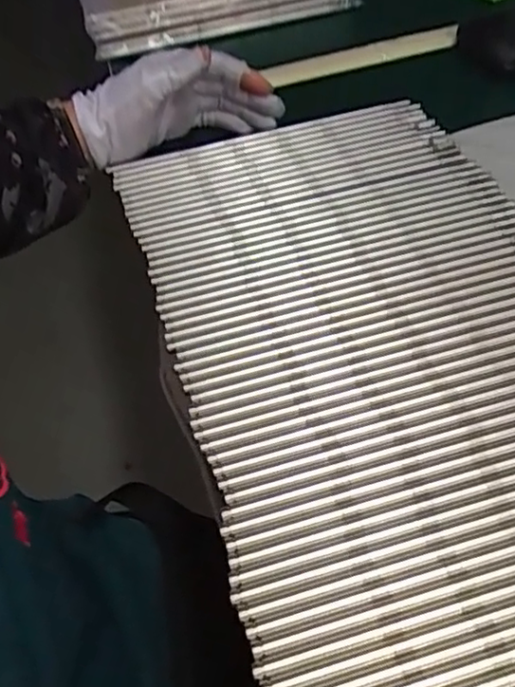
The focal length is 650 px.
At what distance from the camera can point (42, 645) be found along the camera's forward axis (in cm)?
26.6

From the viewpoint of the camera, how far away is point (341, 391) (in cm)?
34.3

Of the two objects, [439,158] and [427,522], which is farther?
[439,158]

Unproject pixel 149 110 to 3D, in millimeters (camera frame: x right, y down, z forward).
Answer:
(-75, -163, 466)

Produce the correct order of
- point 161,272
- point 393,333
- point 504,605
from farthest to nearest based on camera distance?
point 161,272 → point 393,333 → point 504,605

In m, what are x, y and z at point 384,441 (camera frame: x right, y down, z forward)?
(0.064, 0.049, 0.319)

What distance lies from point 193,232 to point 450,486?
0.795 ft

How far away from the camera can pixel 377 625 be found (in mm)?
263

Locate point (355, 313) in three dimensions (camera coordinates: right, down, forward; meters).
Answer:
(0.058, -0.017, 0.380)

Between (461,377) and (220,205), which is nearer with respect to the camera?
(461,377)

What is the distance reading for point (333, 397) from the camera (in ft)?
1.112

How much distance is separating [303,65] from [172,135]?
0.148 m

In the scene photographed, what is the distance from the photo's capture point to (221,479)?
316 millimetres

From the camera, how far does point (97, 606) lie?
353mm

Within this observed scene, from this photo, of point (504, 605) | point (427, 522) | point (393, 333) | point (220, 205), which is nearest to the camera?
point (504, 605)

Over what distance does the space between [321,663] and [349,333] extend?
17.8 centimetres

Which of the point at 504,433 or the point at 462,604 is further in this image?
the point at 504,433

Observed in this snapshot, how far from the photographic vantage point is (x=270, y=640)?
26.4 cm

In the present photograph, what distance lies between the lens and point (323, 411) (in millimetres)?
332

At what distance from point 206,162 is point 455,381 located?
258 mm

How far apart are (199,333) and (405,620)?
193mm

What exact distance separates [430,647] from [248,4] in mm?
611

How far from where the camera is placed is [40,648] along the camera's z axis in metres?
0.264
